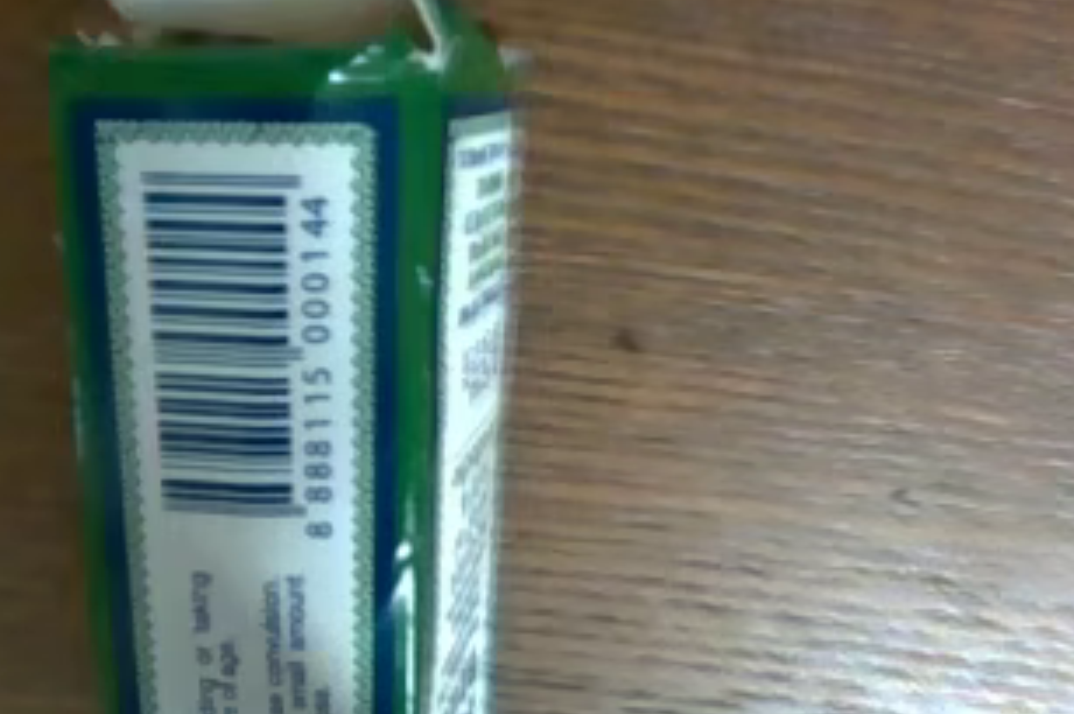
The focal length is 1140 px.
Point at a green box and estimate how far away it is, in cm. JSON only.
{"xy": [281, 117], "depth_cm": 7.3}
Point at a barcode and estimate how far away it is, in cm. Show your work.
Location: (218, 215)
Edges: (218, 171), (225, 511)
Apparent size = sqrt((225 - 218)**2 + (511 - 171)**2) = 340 px
True size ~ 2.3 cm
Depth = focal length * true size / apparent size = 1140 * 2.3 / 340 = 7.7 cm
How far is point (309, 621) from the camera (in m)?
0.083
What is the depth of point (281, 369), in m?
0.078
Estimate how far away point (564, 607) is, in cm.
11.9
